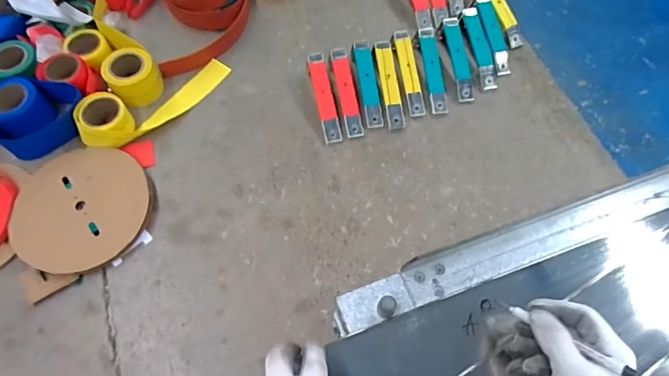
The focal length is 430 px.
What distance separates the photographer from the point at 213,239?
1408 millimetres

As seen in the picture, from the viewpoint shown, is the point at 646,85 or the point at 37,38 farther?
the point at 646,85

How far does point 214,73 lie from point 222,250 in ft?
2.465

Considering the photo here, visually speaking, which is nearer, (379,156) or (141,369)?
(141,369)

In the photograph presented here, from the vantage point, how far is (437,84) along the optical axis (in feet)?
5.573

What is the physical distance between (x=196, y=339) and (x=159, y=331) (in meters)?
0.112

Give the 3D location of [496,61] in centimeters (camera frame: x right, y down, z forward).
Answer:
(67.7, -52.9, 178.7)

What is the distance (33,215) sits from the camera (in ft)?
4.587

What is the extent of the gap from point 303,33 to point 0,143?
47.66 inches

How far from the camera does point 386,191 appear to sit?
1538mm

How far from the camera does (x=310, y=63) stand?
163.2 cm

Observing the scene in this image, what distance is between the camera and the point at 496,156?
5.363 ft

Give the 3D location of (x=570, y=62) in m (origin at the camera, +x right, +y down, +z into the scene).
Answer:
(1.065, -0.566, 1.922)

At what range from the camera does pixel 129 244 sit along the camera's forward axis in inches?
54.49

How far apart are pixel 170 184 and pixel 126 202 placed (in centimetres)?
15.2

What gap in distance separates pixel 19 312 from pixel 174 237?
18.70 inches

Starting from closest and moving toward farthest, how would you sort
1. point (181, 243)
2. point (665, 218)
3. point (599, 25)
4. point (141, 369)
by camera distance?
point (665, 218)
point (141, 369)
point (181, 243)
point (599, 25)

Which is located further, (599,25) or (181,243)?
(599,25)

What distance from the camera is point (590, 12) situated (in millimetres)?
2083

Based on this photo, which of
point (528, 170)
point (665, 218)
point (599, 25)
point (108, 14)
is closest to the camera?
point (665, 218)

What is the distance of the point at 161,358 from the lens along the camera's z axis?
1.262m

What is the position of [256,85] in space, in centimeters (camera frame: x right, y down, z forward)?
(-31.0, -41.1, 170.6)

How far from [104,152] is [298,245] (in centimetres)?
75.3
